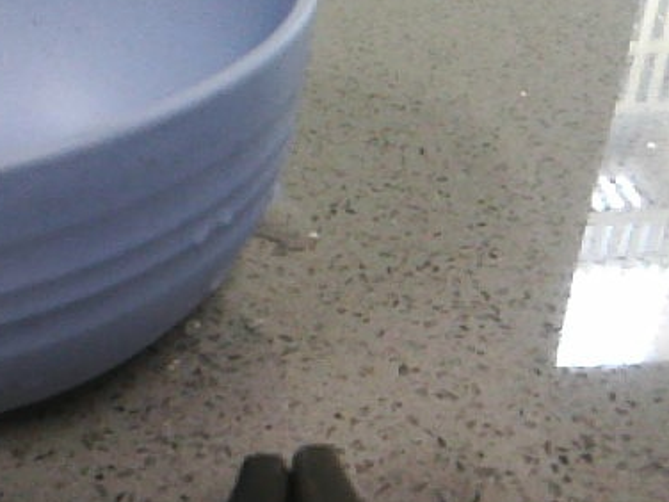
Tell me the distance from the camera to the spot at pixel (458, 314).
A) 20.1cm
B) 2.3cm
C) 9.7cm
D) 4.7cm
A
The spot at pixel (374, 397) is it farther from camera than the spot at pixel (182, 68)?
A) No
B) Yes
A
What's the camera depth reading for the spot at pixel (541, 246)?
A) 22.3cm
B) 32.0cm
A
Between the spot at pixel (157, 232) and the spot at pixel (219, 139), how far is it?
1.8cm
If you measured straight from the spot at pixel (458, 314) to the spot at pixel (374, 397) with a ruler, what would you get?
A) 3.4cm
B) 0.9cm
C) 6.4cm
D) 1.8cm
A
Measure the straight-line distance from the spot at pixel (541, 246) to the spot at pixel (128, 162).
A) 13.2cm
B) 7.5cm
A
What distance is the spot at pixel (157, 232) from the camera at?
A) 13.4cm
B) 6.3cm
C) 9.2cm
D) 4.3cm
A
